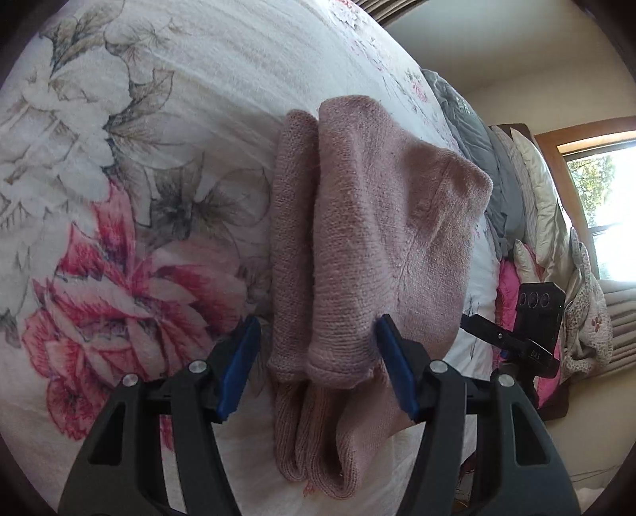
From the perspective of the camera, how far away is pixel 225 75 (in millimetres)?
104

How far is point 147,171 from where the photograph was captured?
3.04 inches

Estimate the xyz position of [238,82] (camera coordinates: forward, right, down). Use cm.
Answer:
(11.1, -4.8, -10.6)

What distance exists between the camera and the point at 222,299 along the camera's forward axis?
0.329ft

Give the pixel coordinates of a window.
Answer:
(604, 205)

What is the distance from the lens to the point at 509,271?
2.434ft

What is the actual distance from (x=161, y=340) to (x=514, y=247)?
1052mm

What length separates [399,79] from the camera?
506mm

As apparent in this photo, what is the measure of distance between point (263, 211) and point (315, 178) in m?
0.033

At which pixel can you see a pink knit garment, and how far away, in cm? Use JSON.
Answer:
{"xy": [357, 237], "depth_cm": 10.8}

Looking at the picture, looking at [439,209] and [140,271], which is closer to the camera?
[140,271]

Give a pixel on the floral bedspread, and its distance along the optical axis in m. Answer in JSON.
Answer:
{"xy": [139, 159], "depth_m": 0.074}

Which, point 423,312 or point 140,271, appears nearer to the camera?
point 140,271

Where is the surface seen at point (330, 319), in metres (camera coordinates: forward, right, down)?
(0.107, 0.005, 0.025)

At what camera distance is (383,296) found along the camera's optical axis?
121 mm

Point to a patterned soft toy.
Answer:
(588, 314)

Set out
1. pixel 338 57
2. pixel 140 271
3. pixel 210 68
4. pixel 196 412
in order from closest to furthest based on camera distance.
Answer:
pixel 196 412
pixel 140 271
pixel 210 68
pixel 338 57

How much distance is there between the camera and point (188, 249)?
9.1cm

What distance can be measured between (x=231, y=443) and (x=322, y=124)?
17.0 centimetres

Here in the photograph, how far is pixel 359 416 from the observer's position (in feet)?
0.379
